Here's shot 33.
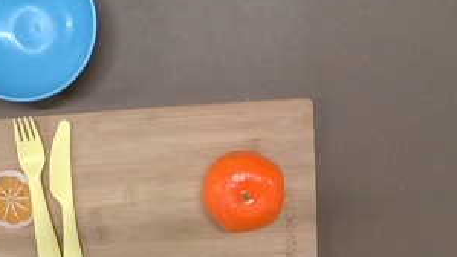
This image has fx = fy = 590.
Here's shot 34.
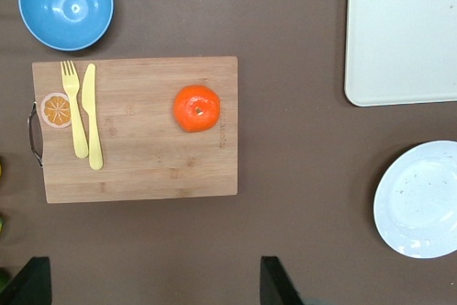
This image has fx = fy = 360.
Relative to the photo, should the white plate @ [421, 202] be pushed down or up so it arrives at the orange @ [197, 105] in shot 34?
up

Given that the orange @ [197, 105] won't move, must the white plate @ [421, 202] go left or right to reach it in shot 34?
left

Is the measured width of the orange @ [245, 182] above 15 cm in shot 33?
no

